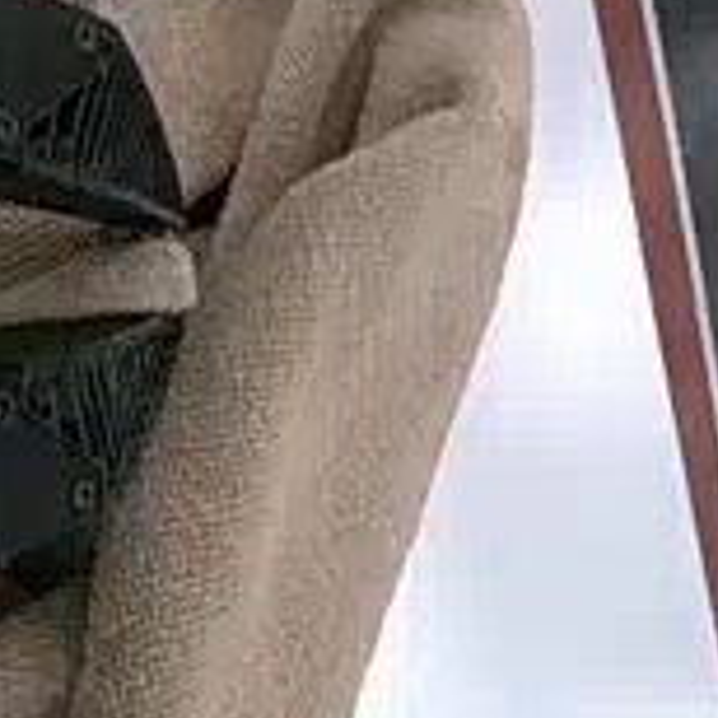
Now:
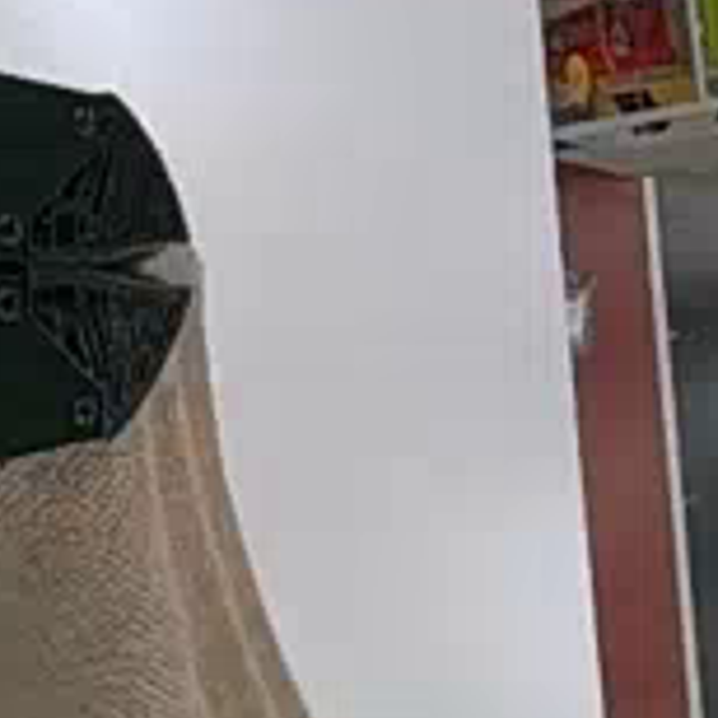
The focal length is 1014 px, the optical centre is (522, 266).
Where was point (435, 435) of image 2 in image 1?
out of view
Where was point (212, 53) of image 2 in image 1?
out of view
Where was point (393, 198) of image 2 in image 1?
out of view
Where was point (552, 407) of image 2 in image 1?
out of view
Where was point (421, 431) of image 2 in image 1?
out of view
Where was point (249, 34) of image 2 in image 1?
out of view
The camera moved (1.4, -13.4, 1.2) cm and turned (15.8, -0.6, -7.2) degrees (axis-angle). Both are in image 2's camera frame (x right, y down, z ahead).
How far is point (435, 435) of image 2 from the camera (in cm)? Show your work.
Match in image 1: out of view, so can't triangulate
Depth ~ 41.5 cm
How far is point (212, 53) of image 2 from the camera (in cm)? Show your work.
Match in image 1: out of view, so can't triangulate
Depth ~ 32.2 cm
